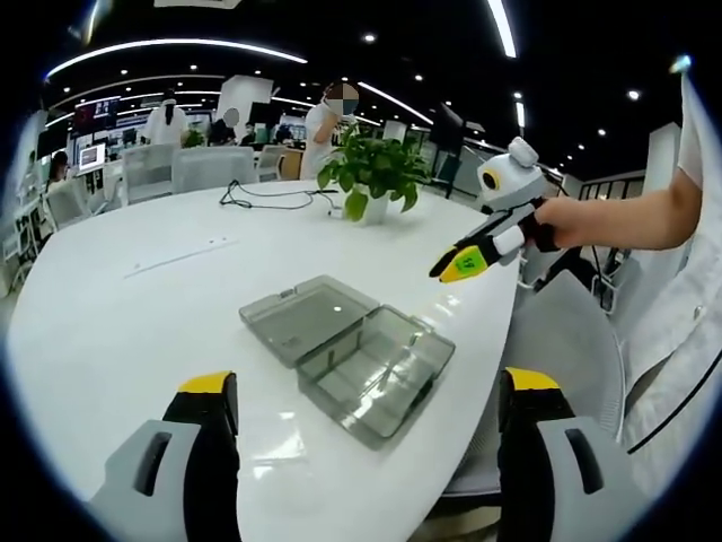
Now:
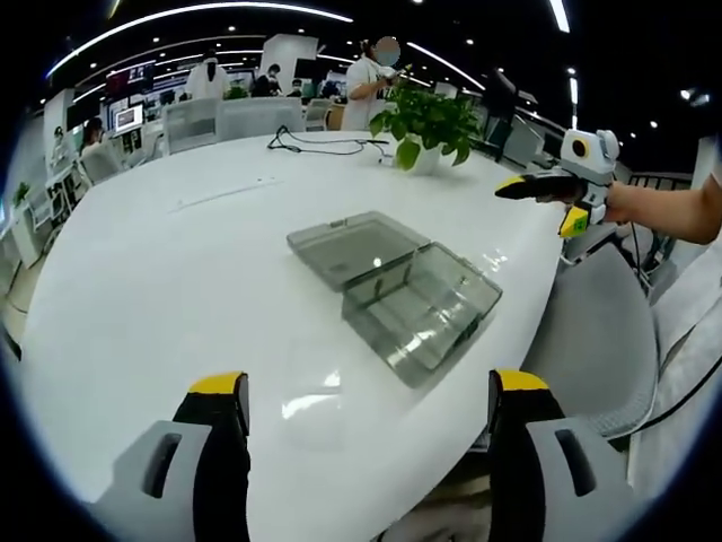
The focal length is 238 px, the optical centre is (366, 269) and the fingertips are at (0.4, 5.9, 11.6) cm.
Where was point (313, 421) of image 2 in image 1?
[287, 487]
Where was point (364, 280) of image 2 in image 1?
[316, 354]
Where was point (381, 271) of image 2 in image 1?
[332, 343]
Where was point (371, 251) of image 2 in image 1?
[322, 319]
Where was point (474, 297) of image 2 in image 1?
[427, 354]
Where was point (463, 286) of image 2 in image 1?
[415, 344]
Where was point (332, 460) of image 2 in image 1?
[310, 519]
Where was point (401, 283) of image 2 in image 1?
[353, 349]
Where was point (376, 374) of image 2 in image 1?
[338, 441]
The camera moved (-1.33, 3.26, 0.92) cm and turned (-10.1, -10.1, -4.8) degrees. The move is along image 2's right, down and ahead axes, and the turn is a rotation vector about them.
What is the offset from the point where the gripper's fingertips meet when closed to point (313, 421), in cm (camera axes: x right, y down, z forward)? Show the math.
Same point in image 1: (287, 487)
Lens distortion: too large to triangulate
Depth: about 16.1 cm
Right of the camera: about -4.2 cm
Down from the camera: about 12.3 cm
Offset = (right, down, depth) - fingertips = (-4.2, 12.3, 16.1) - (0.4, 5.9, 11.6) = (-4.6, 6.4, 4.5) cm
Would the fingertips close on that exact spot? no
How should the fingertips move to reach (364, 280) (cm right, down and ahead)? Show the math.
Same point in image 1: (316, 354)
Lens distortion: too large to triangulate
Depth: about 24.5 cm
Right of the camera = (x - centre x) * depth / focal length = (364 - 366) * 24.5 / 238 = -0.2 cm
Down from the camera = (y - centre y) * depth / focal length = (280 - 269) * 24.5 / 238 = 1.1 cm
Offset = (right, down, depth) - fingertips = (-0.2, 1.1, 24.5) - (0.4, 5.9, 11.6) = (-0.6, -4.8, 12.9) cm
Would the fingertips close on that exact spot? no
